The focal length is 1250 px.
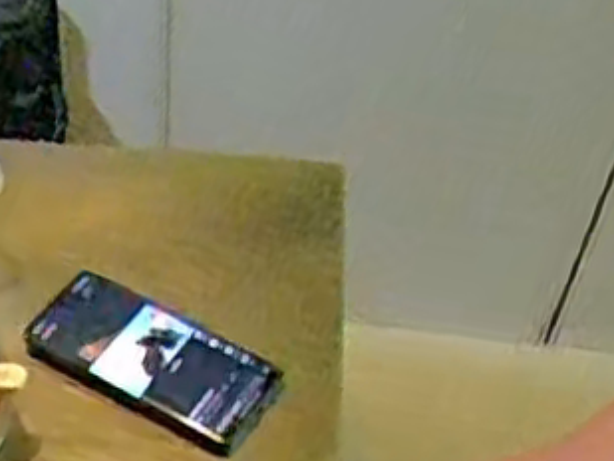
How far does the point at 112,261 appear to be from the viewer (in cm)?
95.2

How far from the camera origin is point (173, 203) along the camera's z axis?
938 millimetres

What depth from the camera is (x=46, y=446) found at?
75.6cm

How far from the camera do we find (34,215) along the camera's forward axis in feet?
3.006

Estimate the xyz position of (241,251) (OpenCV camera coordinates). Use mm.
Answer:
(-48, 15, 926)

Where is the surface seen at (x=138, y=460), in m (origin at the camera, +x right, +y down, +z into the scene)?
(-0.105, 0.143, 0.768)

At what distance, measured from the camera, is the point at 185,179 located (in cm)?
95.5

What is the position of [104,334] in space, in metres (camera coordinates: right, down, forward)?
(-0.136, 0.069, 0.832)

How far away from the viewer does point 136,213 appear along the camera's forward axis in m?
0.949

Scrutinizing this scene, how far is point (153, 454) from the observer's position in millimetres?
774

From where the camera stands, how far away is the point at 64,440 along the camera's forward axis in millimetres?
760

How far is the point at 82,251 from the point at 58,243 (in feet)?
0.069

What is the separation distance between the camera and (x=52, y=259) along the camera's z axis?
0.911 m

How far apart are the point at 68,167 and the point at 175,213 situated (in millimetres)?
102
